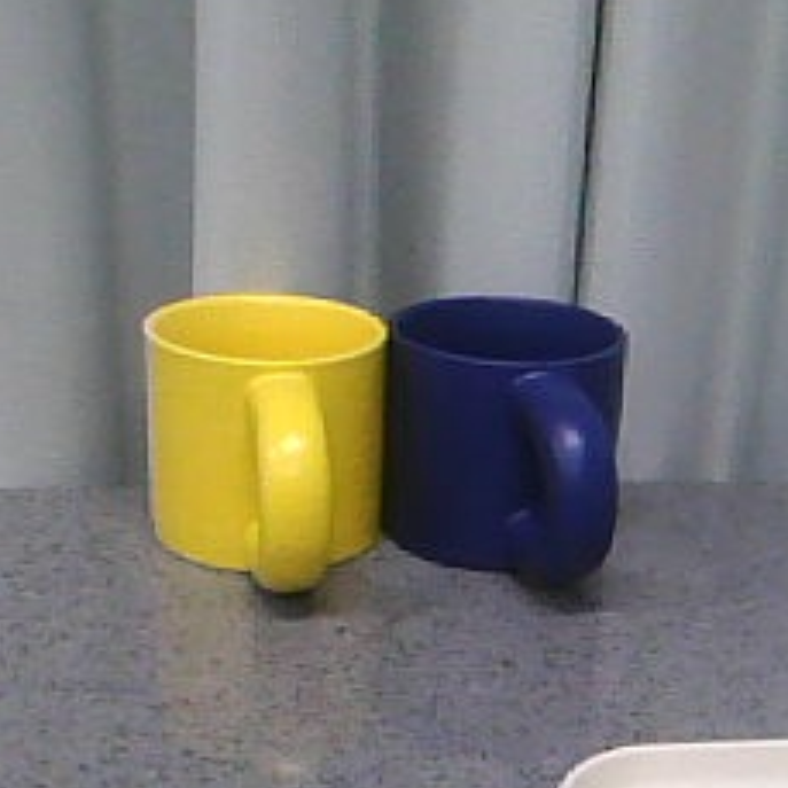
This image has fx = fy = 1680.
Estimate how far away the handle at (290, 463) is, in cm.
57.3
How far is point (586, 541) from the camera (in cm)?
58.6
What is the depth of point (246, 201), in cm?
64.3
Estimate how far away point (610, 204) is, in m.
0.66
